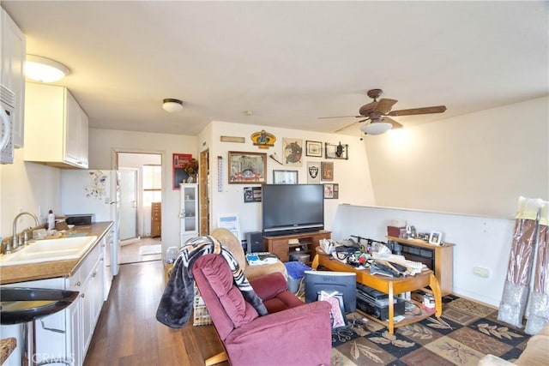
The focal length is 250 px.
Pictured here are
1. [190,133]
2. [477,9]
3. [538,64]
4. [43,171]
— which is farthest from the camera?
[190,133]

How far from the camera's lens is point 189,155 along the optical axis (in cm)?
523

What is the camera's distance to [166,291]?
5.71 ft

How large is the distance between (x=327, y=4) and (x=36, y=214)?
3474 mm

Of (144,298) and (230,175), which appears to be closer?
(144,298)

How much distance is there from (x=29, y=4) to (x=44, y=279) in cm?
162

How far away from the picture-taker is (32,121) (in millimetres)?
2381

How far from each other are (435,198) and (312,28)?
12.9 feet

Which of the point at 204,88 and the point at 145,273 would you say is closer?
the point at 204,88

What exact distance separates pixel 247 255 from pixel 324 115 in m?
2.31

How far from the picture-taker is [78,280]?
187 cm

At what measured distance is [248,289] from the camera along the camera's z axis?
1.74 m

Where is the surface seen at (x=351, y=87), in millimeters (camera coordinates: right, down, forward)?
(818, -1014, 2699)

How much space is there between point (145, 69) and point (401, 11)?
204 centimetres

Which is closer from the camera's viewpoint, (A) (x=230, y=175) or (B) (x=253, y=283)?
(B) (x=253, y=283)

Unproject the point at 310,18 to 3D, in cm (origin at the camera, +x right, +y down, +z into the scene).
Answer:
(23, -102, 157)

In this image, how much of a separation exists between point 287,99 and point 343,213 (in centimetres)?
290

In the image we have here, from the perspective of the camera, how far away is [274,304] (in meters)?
2.17

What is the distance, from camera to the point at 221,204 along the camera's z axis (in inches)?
163

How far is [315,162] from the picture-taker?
499 cm

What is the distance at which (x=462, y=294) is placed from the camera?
3.32 meters

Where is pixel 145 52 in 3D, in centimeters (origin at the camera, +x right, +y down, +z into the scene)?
(-100, -101, 197)

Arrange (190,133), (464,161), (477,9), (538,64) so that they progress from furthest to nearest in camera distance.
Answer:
(190,133) > (464,161) > (538,64) > (477,9)
